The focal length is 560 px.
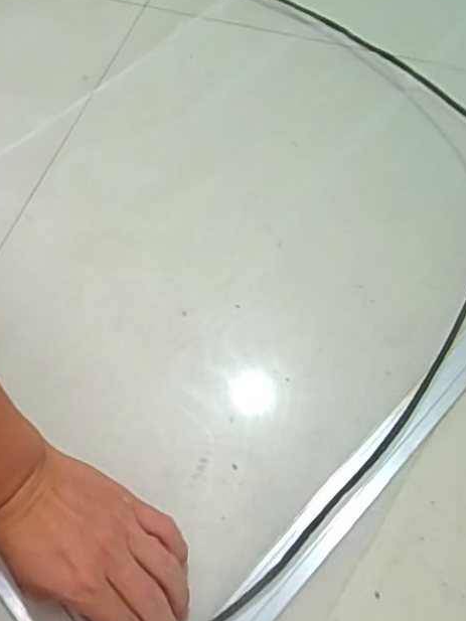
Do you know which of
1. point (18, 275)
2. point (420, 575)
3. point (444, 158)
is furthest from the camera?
point (444, 158)

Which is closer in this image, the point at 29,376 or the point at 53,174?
the point at 29,376

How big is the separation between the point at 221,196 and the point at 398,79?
0.228 metres

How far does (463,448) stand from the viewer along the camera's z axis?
430mm

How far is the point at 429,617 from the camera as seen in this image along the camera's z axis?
15.28 inches

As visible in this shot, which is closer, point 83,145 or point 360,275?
point 360,275

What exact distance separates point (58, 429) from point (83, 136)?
301mm

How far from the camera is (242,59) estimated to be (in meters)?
0.622

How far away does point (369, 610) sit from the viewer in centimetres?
38.9

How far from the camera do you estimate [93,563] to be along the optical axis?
322mm

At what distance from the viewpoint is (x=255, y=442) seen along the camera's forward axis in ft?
1.418

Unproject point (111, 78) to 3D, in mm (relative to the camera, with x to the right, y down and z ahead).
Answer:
(-132, -252, 601)

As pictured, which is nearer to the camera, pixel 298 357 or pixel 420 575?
pixel 420 575

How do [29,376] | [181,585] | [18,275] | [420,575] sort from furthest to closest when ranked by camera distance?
[18,275] > [29,376] > [420,575] > [181,585]

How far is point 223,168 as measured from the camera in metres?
0.557

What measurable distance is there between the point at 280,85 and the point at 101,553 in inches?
19.04

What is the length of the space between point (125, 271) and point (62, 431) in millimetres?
146

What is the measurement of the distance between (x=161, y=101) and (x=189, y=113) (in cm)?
3.4

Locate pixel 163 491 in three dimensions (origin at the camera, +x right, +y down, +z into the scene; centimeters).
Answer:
(-5.1, 13.2, 41.8)

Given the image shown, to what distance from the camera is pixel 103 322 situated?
47.0 cm

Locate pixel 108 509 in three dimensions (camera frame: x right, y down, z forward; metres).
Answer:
(-0.076, 0.121, 0.347)

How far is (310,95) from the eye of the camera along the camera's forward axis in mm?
586

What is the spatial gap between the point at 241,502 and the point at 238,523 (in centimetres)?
1.4
